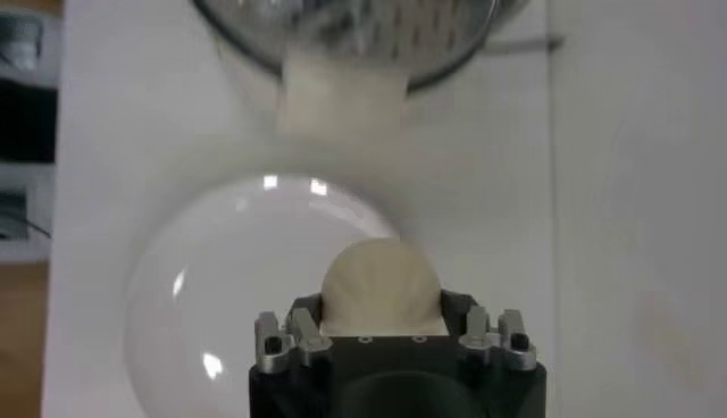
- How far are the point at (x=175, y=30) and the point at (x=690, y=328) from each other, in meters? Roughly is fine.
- 0.61m
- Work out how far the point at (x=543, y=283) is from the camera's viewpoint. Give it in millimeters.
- 490mm
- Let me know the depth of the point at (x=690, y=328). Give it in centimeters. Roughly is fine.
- 34cm
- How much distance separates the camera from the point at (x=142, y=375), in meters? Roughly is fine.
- 0.38m
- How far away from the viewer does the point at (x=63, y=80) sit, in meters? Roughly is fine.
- 0.39m
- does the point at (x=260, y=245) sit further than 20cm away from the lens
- Yes
